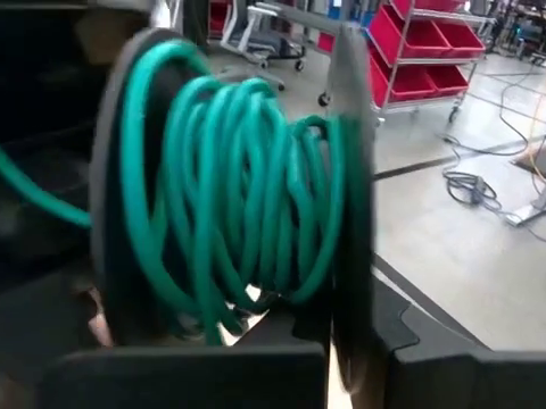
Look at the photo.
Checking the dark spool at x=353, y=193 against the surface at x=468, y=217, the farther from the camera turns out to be the surface at x=468, y=217.
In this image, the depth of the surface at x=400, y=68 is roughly 2.8 m.
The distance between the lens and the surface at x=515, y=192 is 2.4 m.
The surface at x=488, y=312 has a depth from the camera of 1.5 m.
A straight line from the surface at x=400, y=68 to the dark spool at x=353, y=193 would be 3.1 m long.
